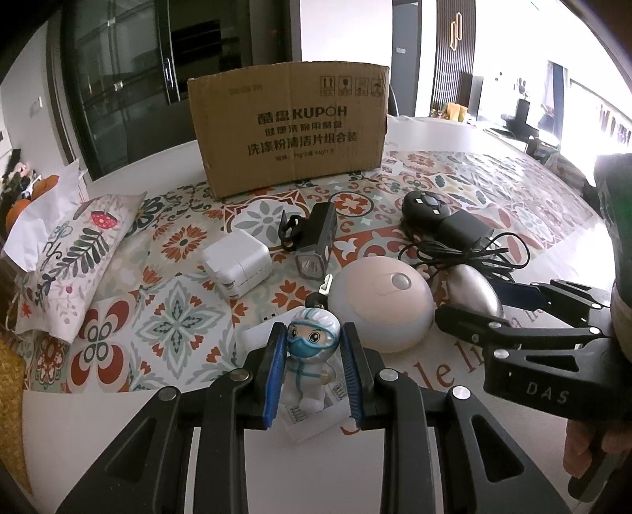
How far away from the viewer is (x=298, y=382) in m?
0.103

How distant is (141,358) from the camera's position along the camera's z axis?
0.143 meters

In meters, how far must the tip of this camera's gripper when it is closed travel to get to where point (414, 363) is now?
0.072

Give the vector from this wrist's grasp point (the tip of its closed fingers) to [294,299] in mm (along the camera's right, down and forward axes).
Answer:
(-14, -12, 49)

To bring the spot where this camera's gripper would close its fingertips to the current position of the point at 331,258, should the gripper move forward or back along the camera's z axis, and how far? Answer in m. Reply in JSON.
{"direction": "forward", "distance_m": 0.076}

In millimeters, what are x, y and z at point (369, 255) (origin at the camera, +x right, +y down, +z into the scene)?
(49, -12, 208)

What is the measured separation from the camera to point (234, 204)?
0.269 m

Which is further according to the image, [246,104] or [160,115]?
[160,115]

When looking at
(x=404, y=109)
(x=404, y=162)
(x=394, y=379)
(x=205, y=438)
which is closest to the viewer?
(x=205, y=438)

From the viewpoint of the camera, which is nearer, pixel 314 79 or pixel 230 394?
pixel 230 394

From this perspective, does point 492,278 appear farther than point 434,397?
Yes

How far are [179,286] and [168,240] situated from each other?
0.078m

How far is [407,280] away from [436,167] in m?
0.306

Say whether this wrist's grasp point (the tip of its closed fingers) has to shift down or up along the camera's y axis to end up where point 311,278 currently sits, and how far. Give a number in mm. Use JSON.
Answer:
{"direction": "up", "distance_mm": 27}

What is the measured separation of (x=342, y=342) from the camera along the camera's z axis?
0.109 m

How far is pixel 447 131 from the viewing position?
54.3 cm

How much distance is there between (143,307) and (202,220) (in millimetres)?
122

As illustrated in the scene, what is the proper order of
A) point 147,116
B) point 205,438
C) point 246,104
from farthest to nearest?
point 147,116 > point 246,104 > point 205,438

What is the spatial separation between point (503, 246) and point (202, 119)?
13.89 inches

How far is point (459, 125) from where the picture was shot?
643 millimetres

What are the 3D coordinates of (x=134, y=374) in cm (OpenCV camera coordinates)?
(-13.5, 7.9, 13.3)

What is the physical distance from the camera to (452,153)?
406 mm

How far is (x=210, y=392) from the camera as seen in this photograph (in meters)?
0.064

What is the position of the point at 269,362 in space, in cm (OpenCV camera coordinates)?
(-1.6, 3.4, 8.3)

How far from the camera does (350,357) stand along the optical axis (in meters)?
0.090

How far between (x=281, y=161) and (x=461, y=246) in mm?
214

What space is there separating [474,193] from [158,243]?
1.401 feet
